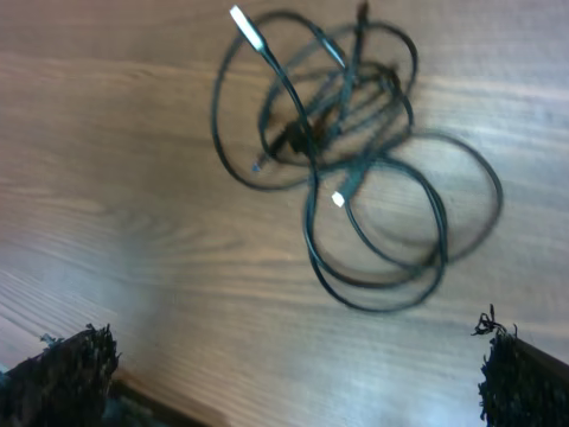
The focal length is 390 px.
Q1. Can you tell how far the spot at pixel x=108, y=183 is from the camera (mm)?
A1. 450 mm

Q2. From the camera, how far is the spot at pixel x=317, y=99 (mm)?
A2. 332 mm

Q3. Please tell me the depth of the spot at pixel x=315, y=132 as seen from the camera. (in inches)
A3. 13.1 in

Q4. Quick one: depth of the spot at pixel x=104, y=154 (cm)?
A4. 45.0 cm

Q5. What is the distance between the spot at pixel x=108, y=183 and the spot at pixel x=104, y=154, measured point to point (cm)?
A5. 3.3 cm

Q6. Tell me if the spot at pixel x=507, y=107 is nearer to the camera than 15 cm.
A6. No

